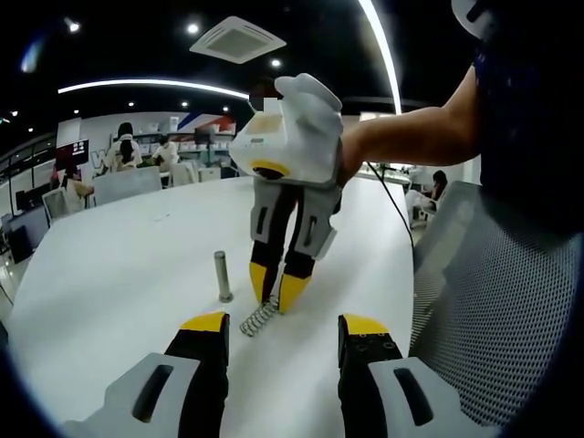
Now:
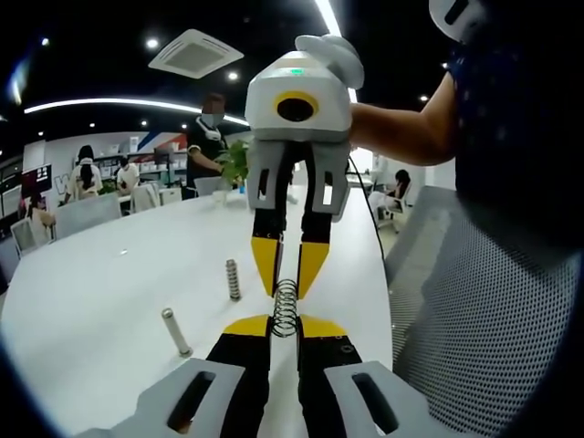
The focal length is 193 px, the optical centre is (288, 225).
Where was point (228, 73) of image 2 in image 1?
[271, 60]
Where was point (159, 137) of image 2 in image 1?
[200, 118]
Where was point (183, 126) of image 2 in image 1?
[225, 109]
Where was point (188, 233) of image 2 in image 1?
[231, 206]
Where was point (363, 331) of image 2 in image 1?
[388, 302]
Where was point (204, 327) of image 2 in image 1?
[246, 281]
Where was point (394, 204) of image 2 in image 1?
[429, 205]
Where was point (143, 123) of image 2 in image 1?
[184, 104]
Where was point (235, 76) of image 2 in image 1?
[278, 63]
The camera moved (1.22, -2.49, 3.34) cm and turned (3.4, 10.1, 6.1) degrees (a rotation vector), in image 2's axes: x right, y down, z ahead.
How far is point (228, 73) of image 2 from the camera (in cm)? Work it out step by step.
In image 1: (271, 60)
Lens distortion: too large to triangulate
Depth ~ 262.1 cm
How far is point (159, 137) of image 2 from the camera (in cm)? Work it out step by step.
In image 1: (200, 118)
Lens distortion: too large to triangulate
Depth ~ 378.6 cm
